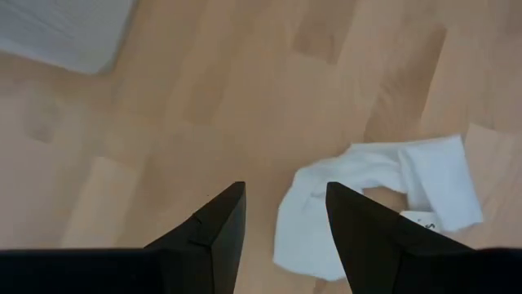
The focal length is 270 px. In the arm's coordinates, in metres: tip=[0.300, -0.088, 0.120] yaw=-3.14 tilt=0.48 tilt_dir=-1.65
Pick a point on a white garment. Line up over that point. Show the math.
White garment: pixel (419, 167)
Spot straight below the gripper: (269, 190)
Error right in the image ~ 0.126 m
Error up in the image ~ 0.019 m
Image right, in the arm's axes = (cos(yaw), sin(yaw)) = (cos(-3.14), sin(-3.14)) = (-1.000, -0.002)
Image up, in the arm's axes = (-sin(yaw), cos(yaw)) = (0.002, -1.000)
Move = error right * image right + error up * image up = 0.126 * (-1.000, -0.002) + 0.019 * (0.002, -1.000) = (-0.126, -0.019) m
New position = tip + move = (0.300, -0.088) + (-0.126, -0.019) = (0.174, -0.107) m
Distance to move = sqrt((-0.126)**2 + (-0.019)**2) = 0.127 m
Already lined up (within 0.02 m)? 0.127 >= 0.02, so no
